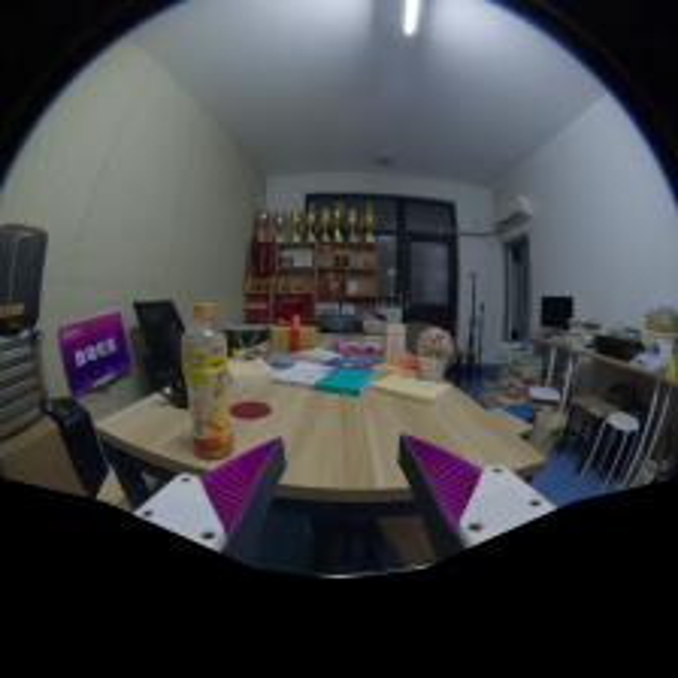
Prompt: What's the depth to the point at (x=391, y=292)? Roughly is fine.
Response: 3.9 metres.

Prompt: The point at (x=137, y=370) vs the point at (x=534, y=325): is the first one nearer the camera? Write 1 for yes and 0 for no.
Response: 1

Prompt: From where this photo was taken, how far away is the point at (x=416, y=276)? Roughly is fine.
Response: 3.8 metres.

